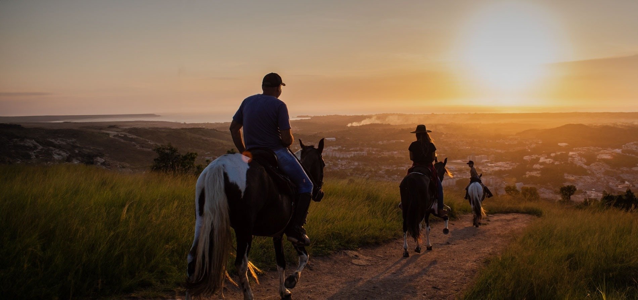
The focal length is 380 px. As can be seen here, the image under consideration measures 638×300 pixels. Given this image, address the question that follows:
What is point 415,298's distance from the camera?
561 cm

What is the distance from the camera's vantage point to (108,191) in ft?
24.6

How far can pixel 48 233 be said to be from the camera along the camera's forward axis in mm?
5043

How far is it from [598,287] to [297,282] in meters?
4.56

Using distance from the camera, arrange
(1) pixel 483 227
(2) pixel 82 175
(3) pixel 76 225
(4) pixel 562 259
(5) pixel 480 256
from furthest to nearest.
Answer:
1. (1) pixel 483 227
2. (2) pixel 82 175
3. (5) pixel 480 256
4. (4) pixel 562 259
5. (3) pixel 76 225

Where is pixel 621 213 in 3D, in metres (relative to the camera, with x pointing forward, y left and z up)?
(13.48, -10.69, -2.26)

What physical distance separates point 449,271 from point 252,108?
192 inches

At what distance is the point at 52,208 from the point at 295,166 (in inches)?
149

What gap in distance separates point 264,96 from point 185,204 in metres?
4.17

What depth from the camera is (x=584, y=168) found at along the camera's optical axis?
197 ft

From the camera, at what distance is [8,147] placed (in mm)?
26969

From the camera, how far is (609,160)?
6431 cm

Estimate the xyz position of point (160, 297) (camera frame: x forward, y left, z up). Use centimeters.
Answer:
(484, 201, -187)

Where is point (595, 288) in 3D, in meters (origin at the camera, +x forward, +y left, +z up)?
(5.98, -4.33, -2.16)

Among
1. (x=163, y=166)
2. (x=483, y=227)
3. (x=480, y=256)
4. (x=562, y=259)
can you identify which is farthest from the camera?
(x=163, y=166)

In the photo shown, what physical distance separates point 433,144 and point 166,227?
5.99 m

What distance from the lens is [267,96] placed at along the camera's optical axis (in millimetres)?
4848

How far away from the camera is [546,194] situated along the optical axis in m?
41.8

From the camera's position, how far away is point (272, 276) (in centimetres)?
616

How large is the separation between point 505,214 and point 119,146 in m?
44.1

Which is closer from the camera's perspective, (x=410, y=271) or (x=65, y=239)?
(x=65, y=239)

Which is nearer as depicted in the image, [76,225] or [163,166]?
[76,225]

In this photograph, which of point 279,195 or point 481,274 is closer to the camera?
point 279,195
